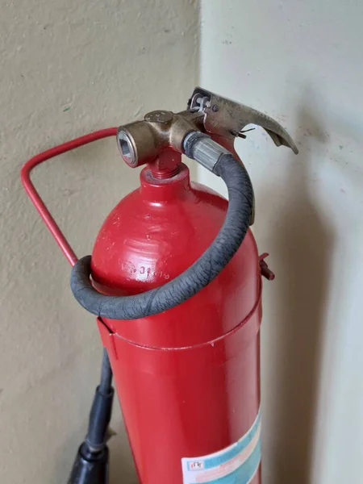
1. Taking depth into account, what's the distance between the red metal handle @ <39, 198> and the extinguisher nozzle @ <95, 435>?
Close to 320 mm.
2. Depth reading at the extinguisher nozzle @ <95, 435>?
The camera is 920 mm from the extinguisher nozzle @ <95, 435>.
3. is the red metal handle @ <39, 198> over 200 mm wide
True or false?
false
